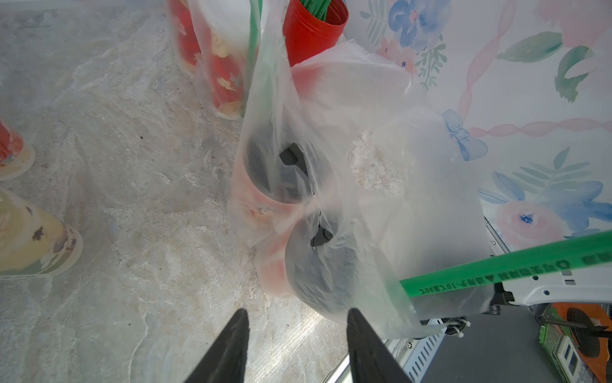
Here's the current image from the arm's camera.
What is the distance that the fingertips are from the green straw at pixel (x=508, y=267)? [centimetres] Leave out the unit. 10.1
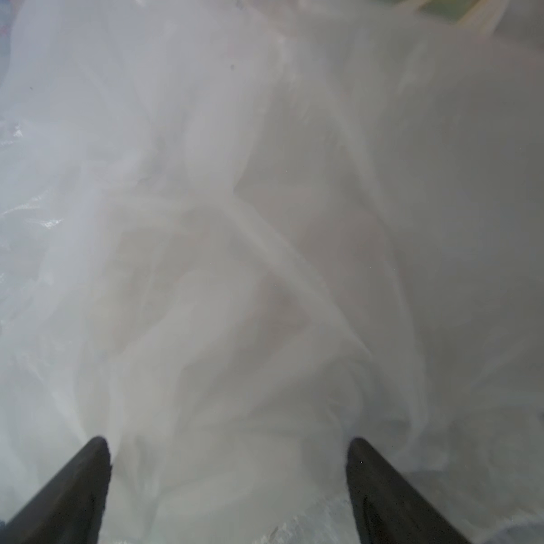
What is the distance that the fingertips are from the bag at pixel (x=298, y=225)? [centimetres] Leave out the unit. 8.0
